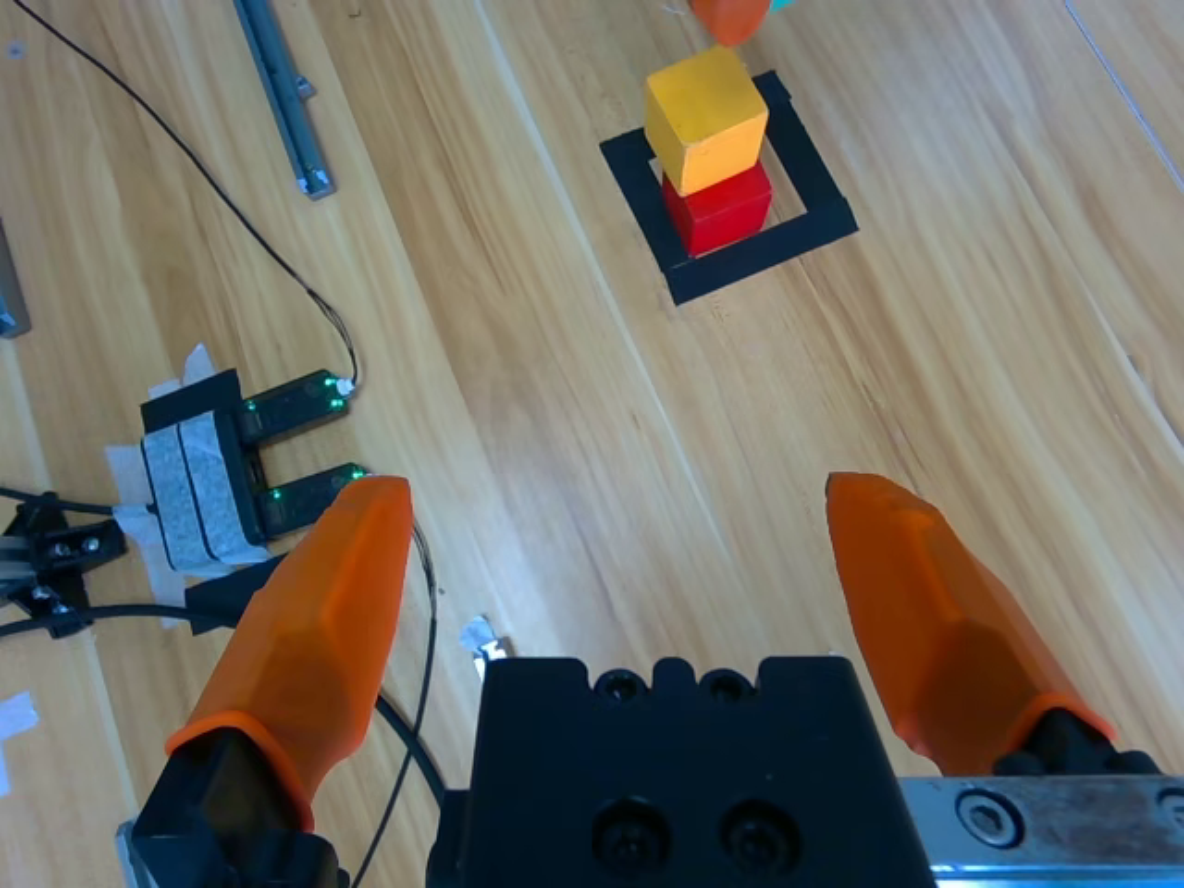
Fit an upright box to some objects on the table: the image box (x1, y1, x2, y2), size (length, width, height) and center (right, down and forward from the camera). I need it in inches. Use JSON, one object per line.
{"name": "black electronic device", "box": [141, 370, 366, 572], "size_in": [4.2, 3.9, 0.8], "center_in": [-6.8, 0.1, 14.5]}

